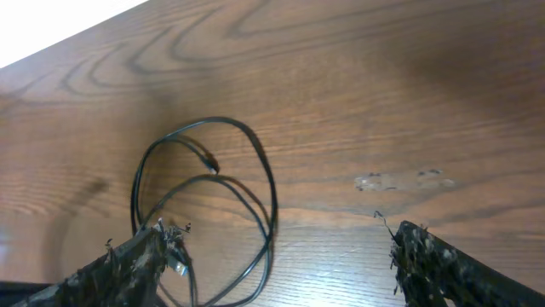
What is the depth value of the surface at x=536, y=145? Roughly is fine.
About 21 cm.
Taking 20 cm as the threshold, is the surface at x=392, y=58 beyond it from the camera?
Yes.
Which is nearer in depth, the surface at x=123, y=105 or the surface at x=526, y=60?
The surface at x=526, y=60.
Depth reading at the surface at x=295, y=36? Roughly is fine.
About 32 cm.
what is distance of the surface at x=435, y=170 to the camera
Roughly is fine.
About 24 cm.
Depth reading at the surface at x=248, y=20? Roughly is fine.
About 35 cm.
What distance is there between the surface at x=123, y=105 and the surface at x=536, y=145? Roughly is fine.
About 51 cm.
